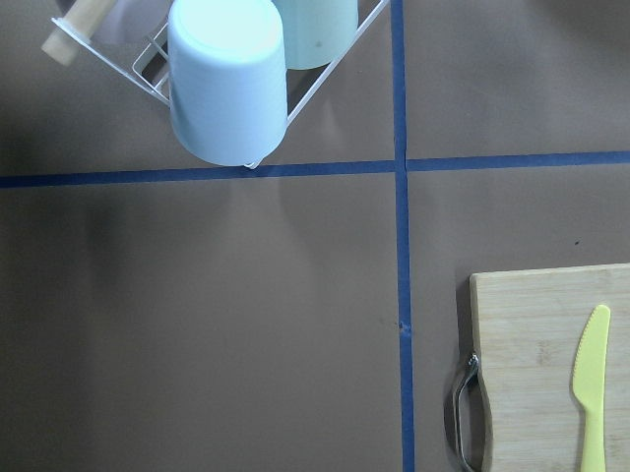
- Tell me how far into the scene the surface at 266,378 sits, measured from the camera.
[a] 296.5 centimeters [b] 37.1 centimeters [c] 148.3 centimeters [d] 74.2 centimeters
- [b] 37.1 centimeters
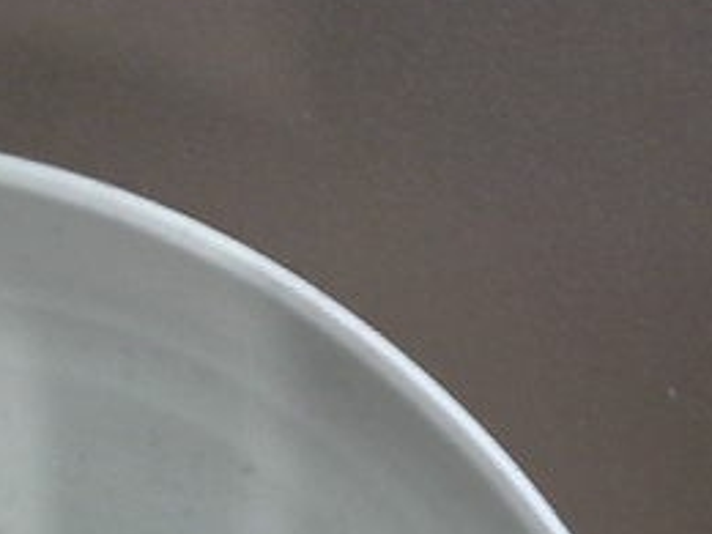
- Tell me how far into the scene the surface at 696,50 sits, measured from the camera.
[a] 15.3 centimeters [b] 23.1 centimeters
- [a] 15.3 centimeters
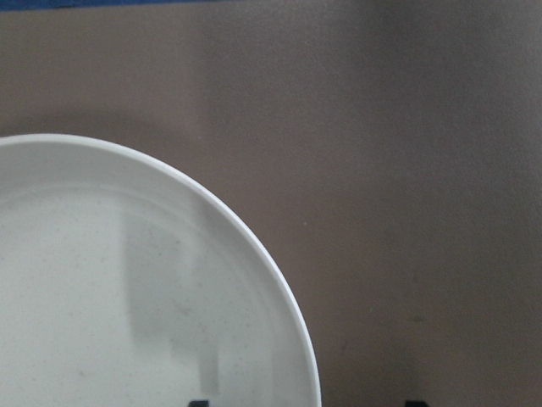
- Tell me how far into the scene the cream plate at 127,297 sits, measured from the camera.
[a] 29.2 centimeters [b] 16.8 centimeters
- [b] 16.8 centimeters
